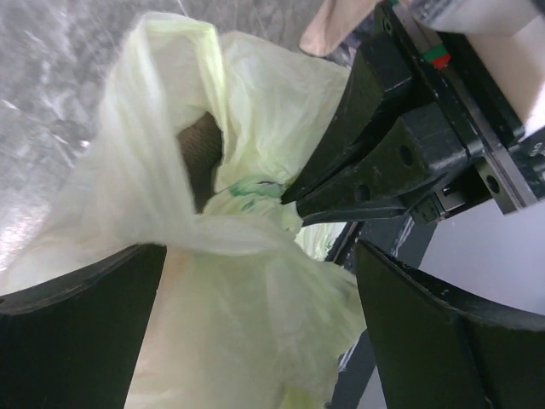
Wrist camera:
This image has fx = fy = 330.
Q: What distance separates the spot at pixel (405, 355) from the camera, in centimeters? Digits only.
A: 9.5
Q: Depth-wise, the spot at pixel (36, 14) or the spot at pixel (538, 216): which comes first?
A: spot at pixel (36, 14)
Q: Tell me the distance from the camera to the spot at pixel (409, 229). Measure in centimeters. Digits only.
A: 44.8
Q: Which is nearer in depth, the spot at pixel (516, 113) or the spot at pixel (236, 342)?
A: spot at pixel (516, 113)
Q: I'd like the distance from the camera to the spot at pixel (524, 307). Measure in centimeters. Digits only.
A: 47.1
